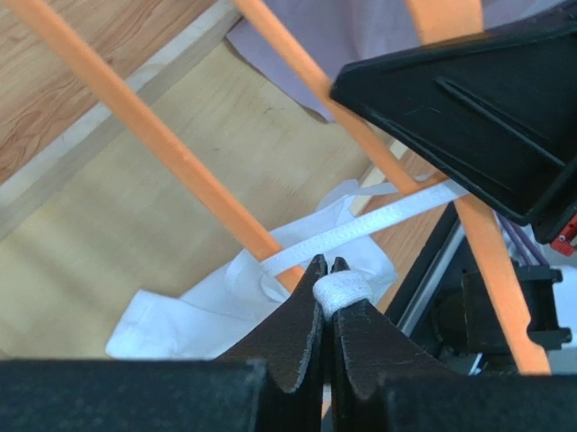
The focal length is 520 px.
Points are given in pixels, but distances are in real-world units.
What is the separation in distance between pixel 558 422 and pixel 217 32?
0.530 metres

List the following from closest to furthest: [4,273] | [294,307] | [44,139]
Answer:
1. [294,307]
2. [4,273]
3. [44,139]

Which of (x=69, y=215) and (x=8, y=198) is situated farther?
(x=69, y=215)

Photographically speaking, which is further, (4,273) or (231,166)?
(231,166)

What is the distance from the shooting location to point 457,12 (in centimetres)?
15.9

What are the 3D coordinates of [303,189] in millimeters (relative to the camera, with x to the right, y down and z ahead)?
(17, -28, 524)

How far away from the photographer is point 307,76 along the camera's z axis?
18.1 cm

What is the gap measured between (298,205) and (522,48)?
0.377 m

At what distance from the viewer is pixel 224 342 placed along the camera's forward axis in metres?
0.446

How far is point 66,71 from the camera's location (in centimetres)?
50.6

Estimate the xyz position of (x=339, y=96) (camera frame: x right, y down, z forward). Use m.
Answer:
(0.018, -0.041, 0.175)

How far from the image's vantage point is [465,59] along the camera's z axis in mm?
156

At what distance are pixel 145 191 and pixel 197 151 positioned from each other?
0.062 metres

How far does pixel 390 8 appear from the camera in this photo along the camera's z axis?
17.57 inches

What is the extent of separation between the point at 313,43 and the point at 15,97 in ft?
0.953

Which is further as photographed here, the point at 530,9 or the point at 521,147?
the point at 530,9

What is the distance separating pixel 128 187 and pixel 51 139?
82mm

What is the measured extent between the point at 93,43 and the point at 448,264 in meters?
0.427

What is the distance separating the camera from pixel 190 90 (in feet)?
1.718

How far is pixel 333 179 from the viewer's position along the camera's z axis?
536 mm

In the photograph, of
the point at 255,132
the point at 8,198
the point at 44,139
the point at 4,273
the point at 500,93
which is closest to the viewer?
the point at 500,93

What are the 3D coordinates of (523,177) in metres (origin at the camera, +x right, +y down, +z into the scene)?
(0.078, -0.013, 0.164)

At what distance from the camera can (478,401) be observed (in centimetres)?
3.1
